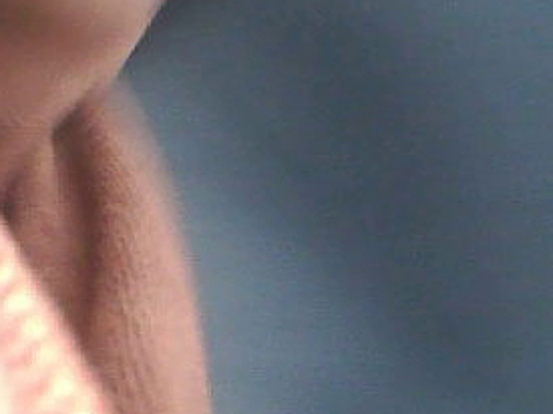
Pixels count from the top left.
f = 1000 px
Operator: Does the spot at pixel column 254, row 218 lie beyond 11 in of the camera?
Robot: Yep
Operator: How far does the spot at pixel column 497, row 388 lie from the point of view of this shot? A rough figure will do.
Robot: Close to 18 in.
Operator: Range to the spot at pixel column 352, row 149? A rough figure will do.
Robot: I'd say 20 in.
